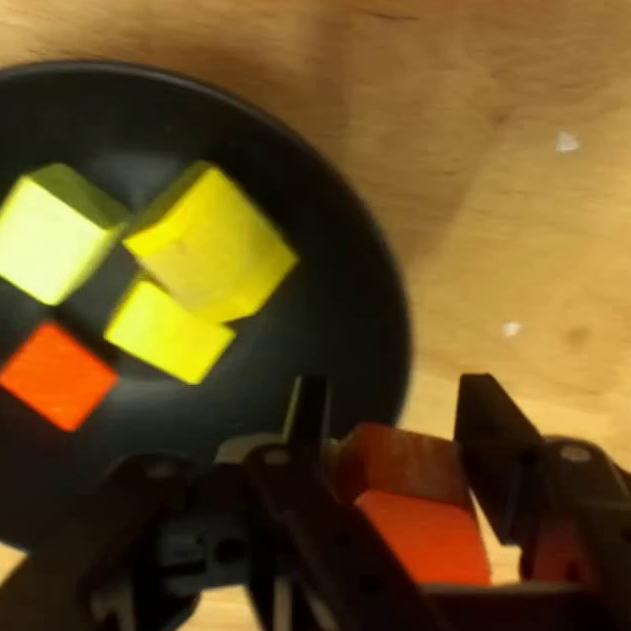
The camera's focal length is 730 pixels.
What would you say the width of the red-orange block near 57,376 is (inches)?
1.4

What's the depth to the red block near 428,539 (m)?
0.137

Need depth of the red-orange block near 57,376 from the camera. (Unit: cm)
26.6

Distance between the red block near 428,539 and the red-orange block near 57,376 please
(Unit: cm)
17.0

